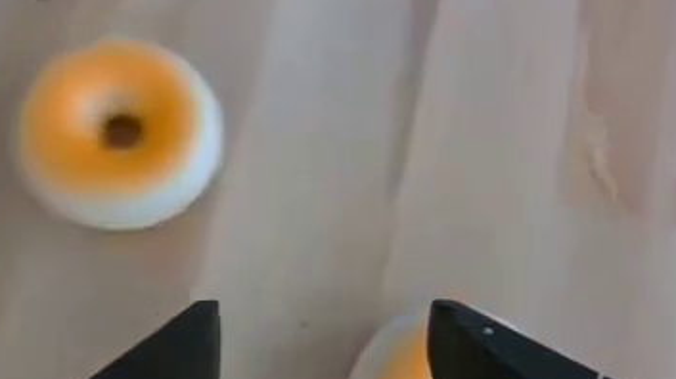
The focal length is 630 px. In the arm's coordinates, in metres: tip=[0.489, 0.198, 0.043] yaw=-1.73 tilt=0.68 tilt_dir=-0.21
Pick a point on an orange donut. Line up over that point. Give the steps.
Orange donut: at (121, 113)
Spot straight below the gripper: (313, 363)
Offset right in the image ≈ -0.047 m
Offset up in the image ≈ 0.056 m
Image right, in the arm's axes = (cos(yaw), sin(yaw)) = (cos(-1.73), sin(-1.73)) = (-0.159, -0.987)
Image up, in the arm's axes = (-sin(yaw), cos(yaw)) = (0.987, -0.159)
Move = offset right × image right + offset up × image up = -0.047 × (-0.159, -0.987) + 0.056 × (0.987, -0.159) = (0.063, 0.037) m
Target = tip + move = (0.489, 0.198) + (0.063, 0.037) = (0.552, 0.235) m
Distance to move = √(0.063² + 0.037²) = 0.073 m
Lined up to begin with (within 0.02 m)? 0.073 ≥ 0.02, so no
